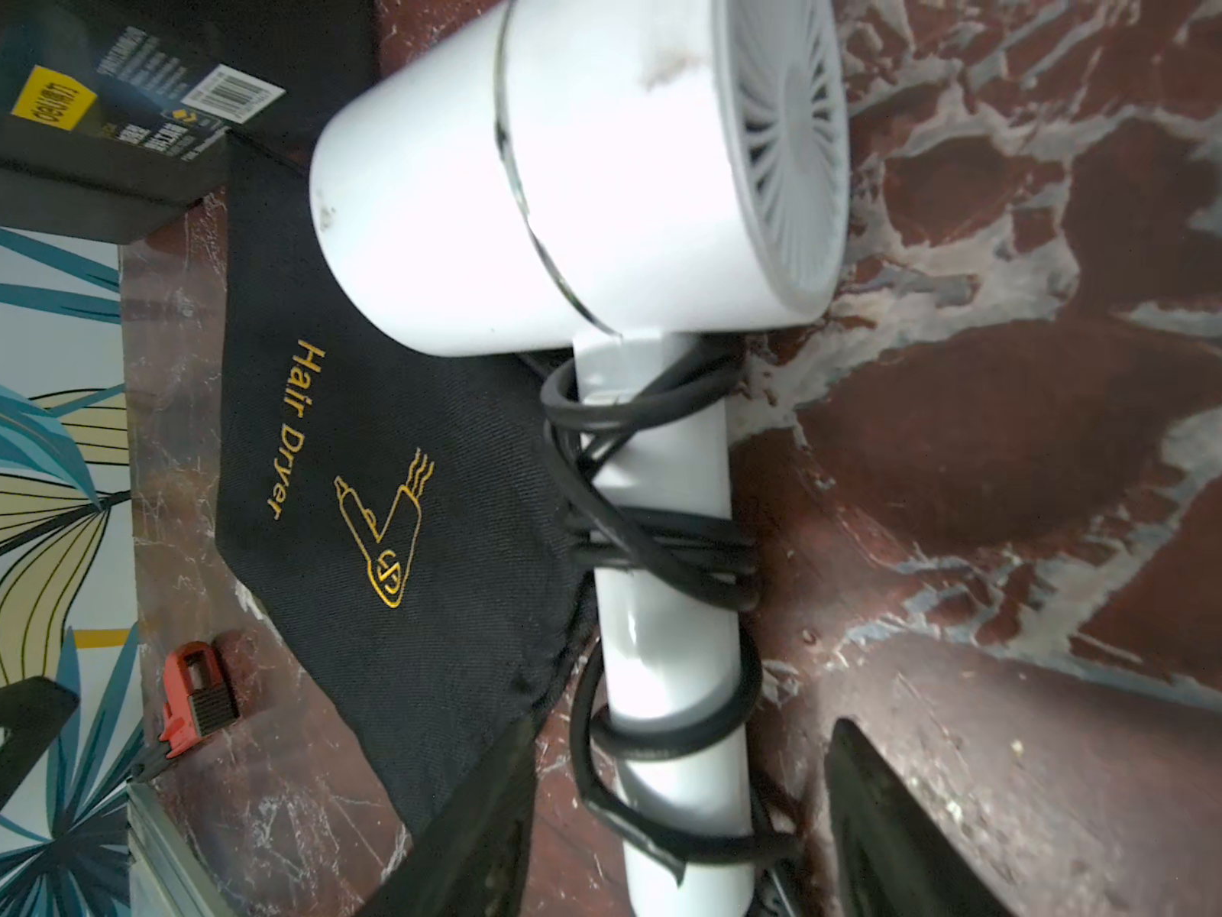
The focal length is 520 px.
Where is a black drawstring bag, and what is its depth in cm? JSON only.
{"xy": [391, 536], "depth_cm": 22.6}
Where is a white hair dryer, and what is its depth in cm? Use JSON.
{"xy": [584, 183], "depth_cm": 8.2}
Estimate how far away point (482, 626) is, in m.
0.198
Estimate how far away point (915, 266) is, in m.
0.115
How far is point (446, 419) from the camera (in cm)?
19.8
